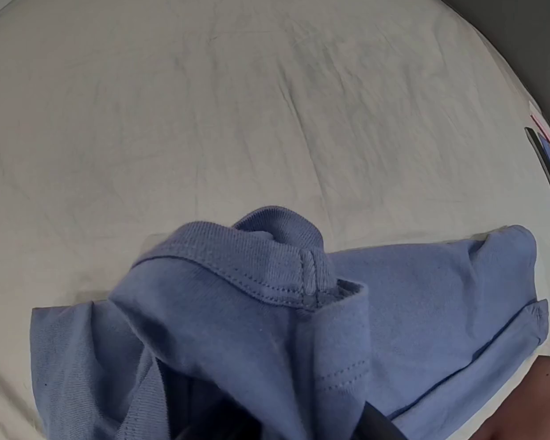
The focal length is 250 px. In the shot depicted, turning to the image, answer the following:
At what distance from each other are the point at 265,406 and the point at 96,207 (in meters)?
0.149

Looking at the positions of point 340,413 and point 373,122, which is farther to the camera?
point 373,122

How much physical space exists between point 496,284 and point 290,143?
22.0 cm

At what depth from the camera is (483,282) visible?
0.537ft

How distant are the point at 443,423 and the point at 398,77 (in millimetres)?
345

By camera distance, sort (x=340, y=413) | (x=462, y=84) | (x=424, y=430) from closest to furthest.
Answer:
(x=340, y=413) < (x=424, y=430) < (x=462, y=84)

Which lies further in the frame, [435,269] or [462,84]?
[462,84]

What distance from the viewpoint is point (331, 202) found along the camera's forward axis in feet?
0.543

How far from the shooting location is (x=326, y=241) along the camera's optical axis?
15.5 cm

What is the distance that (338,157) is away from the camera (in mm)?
181

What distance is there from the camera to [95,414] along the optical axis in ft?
0.274

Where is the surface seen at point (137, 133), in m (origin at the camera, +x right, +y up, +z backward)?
(-0.097, 0.065, -0.159)

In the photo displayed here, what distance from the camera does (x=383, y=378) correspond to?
122 millimetres

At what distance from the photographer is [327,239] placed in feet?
0.511

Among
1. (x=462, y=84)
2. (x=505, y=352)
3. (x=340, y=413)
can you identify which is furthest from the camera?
(x=462, y=84)

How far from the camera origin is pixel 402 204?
0.179 metres

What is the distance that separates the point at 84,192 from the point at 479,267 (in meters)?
0.309

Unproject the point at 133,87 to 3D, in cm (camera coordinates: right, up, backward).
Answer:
(-11.7, 11.5, -17.4)

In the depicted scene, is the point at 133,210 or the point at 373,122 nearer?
the point at 133,210

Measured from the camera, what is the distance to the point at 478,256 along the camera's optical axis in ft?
0.559

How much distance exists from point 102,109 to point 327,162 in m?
0.182

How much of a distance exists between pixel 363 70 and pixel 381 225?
7.08 inches

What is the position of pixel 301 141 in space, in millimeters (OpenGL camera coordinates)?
(18, 57, -179)
